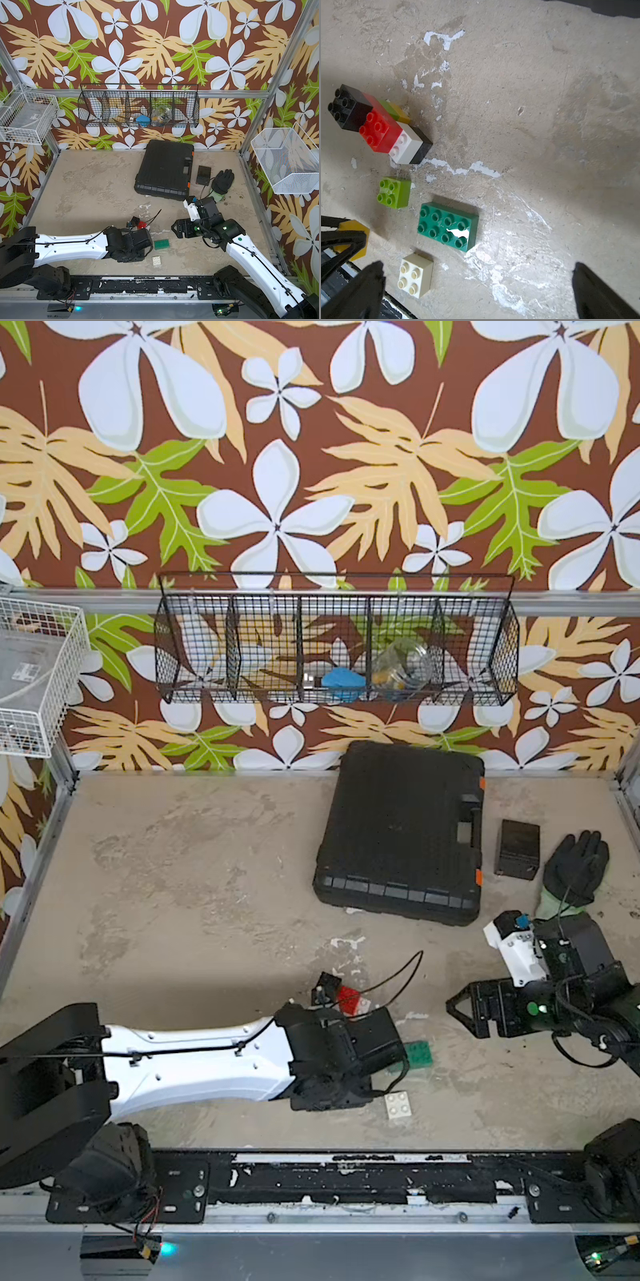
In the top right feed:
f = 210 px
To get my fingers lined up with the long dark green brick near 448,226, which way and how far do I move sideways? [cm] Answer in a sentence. The left-right offset of the long dark green brick near 448,226 with respect to the end effector is 2.7 cm left.
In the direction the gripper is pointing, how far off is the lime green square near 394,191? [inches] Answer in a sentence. Looking down the gripper's axis, the fingertips are behind the lime green square near 394,191 by 5.7 in.
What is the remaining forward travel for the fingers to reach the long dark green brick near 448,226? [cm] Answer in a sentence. Projected onto the approach axis, the distance from the fingertips to the long dark green brick near 448,226 comes to 9.9 cm.
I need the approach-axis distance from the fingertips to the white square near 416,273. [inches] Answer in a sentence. The approach-axis offset between the TCP and the white square near 416,273 is 3.5 in.
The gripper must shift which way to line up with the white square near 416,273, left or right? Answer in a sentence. The white square near 416,273 is positioned to the gripper's left.
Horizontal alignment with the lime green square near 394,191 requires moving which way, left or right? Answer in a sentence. To center on the lime green square near 394,191, the arm must translate left.
